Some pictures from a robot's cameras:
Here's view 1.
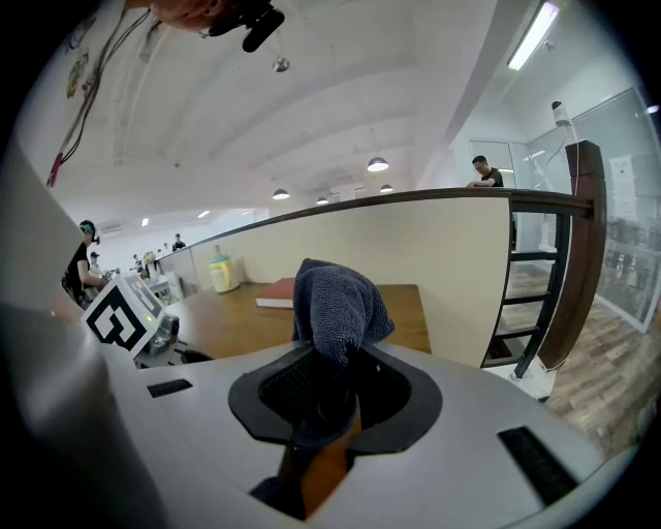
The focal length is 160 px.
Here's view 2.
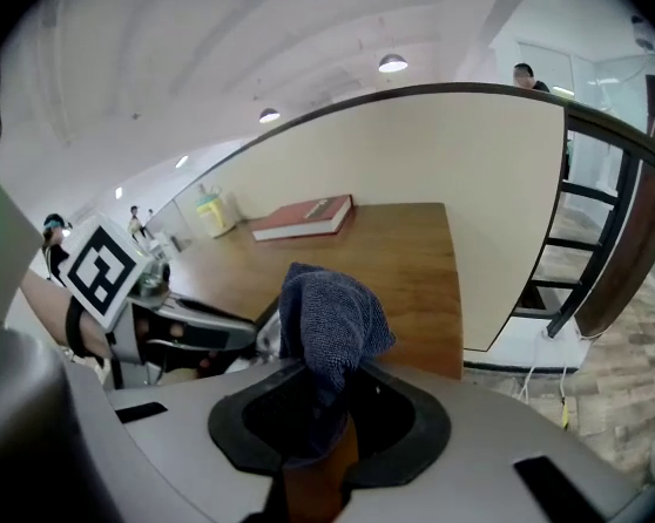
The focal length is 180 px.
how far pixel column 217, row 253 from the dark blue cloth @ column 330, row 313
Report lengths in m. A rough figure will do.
0.5 m

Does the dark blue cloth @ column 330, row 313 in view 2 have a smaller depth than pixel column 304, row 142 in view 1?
yes

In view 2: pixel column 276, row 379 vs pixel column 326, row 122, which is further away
pixel column 326, row 122

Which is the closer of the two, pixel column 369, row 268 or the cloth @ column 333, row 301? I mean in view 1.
the cloth @ column 333, row 301

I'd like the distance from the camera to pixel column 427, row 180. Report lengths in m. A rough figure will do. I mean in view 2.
0.4 m

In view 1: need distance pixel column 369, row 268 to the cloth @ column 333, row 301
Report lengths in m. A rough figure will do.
0.4 m

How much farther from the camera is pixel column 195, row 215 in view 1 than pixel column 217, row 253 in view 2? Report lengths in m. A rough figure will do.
3.4 m

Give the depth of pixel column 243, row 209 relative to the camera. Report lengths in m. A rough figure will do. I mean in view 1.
4.6 m

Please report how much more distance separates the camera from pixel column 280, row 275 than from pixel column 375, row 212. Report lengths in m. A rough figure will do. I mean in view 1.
0.2 m

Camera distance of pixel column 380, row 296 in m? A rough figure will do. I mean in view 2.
0.2 m

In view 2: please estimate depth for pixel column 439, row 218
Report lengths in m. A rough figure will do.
0.3 m

